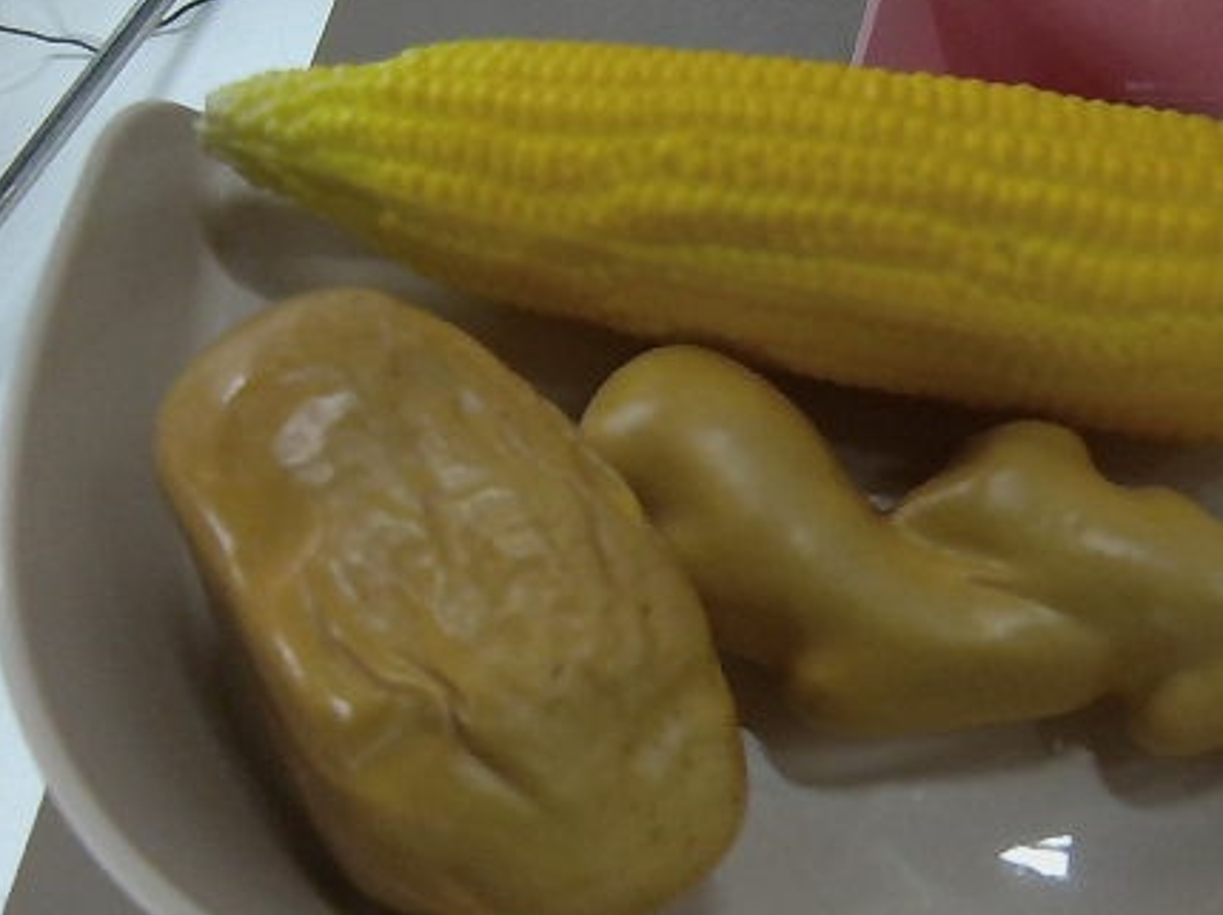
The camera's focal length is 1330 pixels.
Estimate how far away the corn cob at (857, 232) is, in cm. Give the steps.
True size ~ 4.4 cm
Edge pixels: (831, 378), (886, 72)
Size in pixels = sqrt((886 - 831)**2 + (378 - 72)**2) = 311 px
Distance from the camera = focal length * true size / size in pixels = 1330 * 4.4 / 311 = 18.8 cm
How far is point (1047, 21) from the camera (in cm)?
41.5
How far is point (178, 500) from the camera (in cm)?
15.5
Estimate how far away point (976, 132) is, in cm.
18.1
